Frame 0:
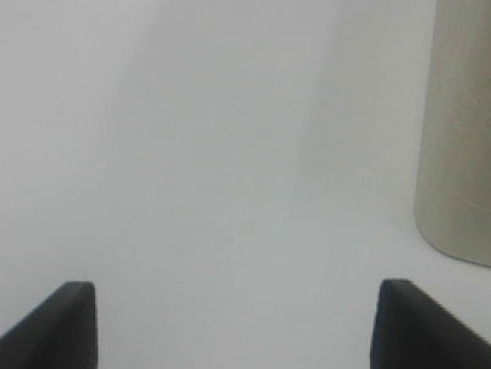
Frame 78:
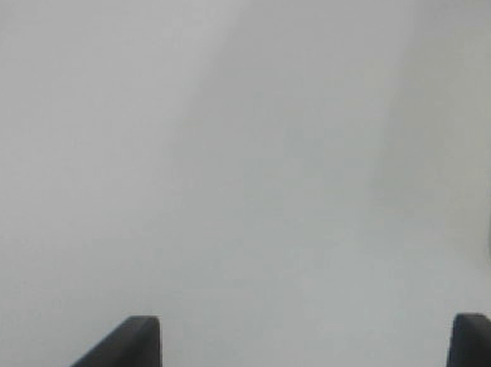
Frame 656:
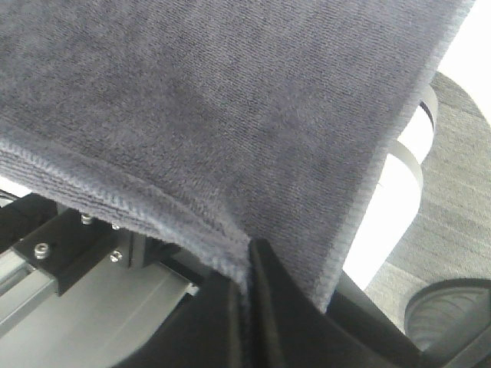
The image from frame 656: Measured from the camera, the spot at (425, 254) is 114.6 cm away.
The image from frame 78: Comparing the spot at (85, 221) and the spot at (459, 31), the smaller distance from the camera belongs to the spot at (85, 221).
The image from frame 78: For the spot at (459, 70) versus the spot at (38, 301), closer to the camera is the spot at (38, 301).
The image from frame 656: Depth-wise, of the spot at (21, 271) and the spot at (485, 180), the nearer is the spot at (21, 271).
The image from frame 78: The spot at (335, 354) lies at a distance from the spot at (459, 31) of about 34.9 cm.
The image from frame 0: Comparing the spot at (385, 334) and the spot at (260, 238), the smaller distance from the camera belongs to the spot at (385, 334).
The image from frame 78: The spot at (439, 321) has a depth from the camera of 38.5 cm.
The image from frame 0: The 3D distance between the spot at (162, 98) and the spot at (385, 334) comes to 40.3 cm.
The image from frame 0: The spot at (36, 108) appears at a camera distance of 47.8 cm.
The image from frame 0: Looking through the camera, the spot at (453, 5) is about 42.6 cm away.
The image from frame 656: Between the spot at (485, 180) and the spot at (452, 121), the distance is 18.5 cm.
